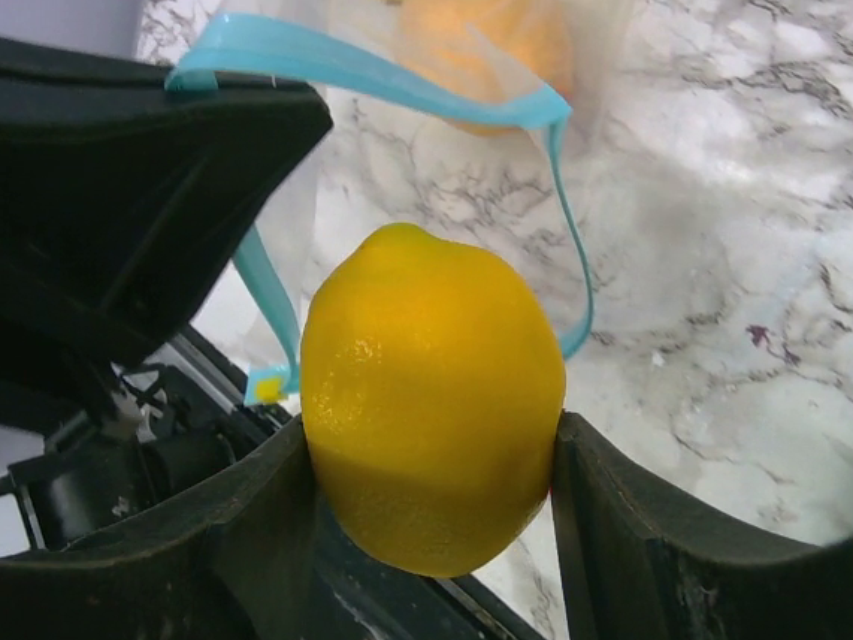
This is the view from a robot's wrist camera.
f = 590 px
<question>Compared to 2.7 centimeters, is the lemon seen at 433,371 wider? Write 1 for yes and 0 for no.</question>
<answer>1</answer>
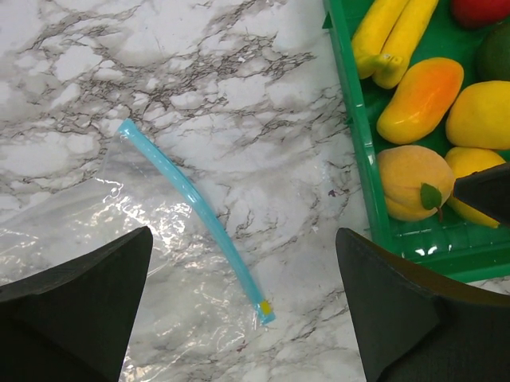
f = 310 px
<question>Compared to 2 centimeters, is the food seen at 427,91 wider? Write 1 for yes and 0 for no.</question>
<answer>1</answer>
